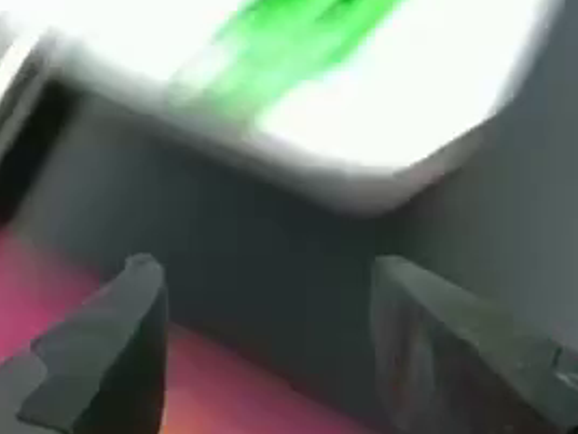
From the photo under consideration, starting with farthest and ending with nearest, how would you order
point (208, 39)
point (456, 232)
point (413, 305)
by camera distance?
point (208, 39)
point (456, 232)
point (413, 305)

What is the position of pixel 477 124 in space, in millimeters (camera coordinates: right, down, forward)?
(77, -39, 300)

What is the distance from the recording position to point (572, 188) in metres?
0.291

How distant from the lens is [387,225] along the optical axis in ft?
0.977

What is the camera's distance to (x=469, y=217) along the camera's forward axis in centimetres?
29.4

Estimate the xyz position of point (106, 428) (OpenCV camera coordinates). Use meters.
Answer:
(-0.018, 0.020, 0.068)

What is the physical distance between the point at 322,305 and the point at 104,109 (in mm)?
141

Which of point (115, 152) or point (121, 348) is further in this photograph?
point (115, 152)

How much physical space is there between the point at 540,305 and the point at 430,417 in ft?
0.688

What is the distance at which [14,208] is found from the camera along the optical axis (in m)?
0.326

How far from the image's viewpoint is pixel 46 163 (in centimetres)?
32.9

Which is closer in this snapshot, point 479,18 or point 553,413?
point 553,413

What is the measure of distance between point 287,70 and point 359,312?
10.9cm

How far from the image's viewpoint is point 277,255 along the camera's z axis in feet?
0.992

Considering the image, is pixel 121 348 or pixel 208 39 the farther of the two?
pixel 208 39

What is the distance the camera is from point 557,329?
0.919 feet

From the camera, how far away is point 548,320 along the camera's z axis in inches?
11.07

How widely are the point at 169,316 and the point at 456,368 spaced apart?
235mm

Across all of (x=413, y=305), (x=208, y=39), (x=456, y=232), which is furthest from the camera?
(x=208, y=39)

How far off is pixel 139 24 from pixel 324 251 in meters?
0.136

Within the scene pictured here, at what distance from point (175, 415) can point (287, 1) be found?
0.615ft

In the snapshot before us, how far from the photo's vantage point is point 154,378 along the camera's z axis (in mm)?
91

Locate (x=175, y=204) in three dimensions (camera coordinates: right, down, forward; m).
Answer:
(-0.052, -0.006, 0.315)
